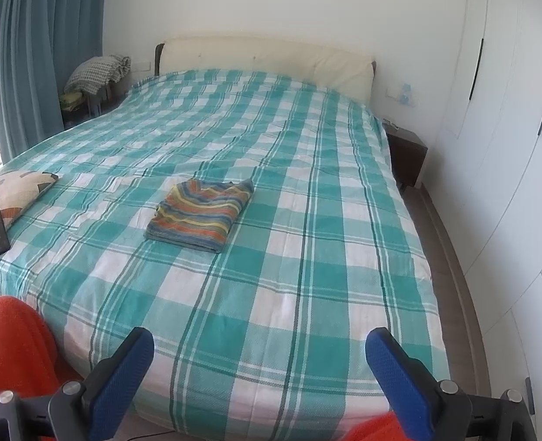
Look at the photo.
Prompt: Give the depth of the spot at pixel (355, 418) relative to the camera. Report lengths in centimetres. Roughly is fine.
Response: 31 cm

Prompt: Give the depth of the spot at pixel (308, 187) relative to the camera. Report lengths in centimetres. Roughly is fine.
Response: 78 cm

Prompt: Give the depth of the spot at pixel (206, 62) relative to the camera. Report lengths in centimetres. Roughly is fine.
Response: 173 cm

Prompt: Give the depth of the spot at pixel (165, 363) relative to the camera. Report lengths in centimetres. Roughly is fine.
Response: 35 cm

